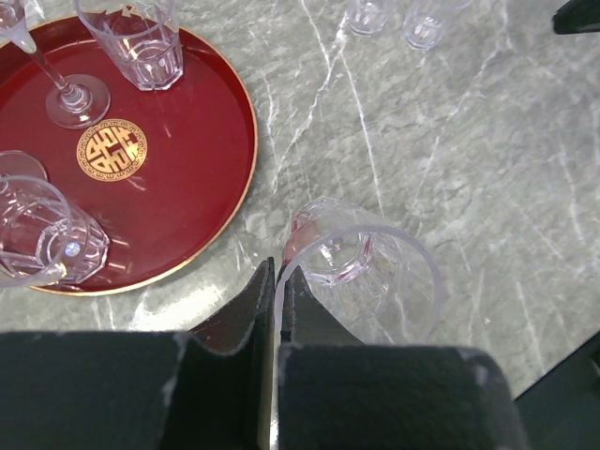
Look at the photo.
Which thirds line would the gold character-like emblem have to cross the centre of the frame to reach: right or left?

Right

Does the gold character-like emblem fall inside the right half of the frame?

No

